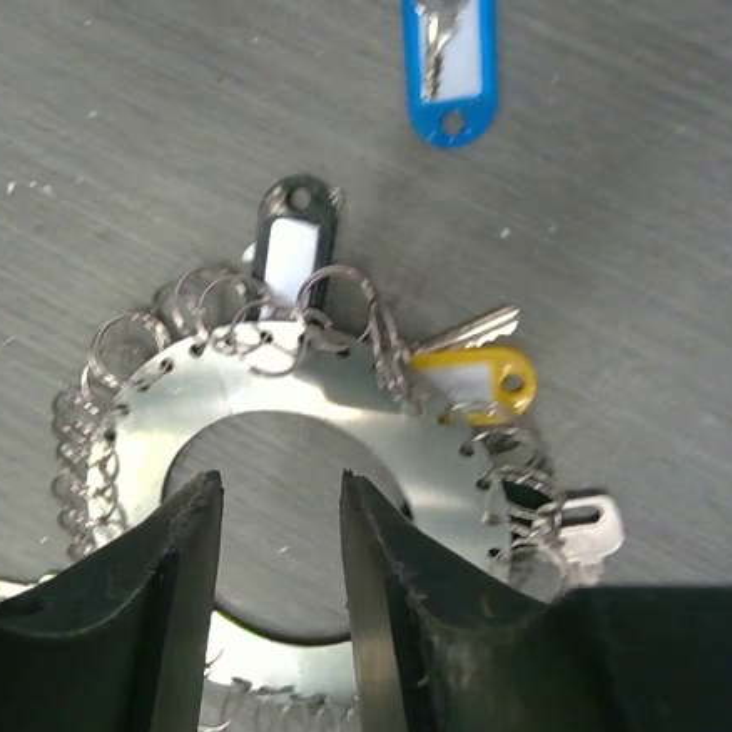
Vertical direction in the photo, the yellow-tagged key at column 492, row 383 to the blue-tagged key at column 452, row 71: up.
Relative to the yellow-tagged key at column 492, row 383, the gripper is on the left.
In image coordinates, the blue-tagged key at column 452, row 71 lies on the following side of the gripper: right.
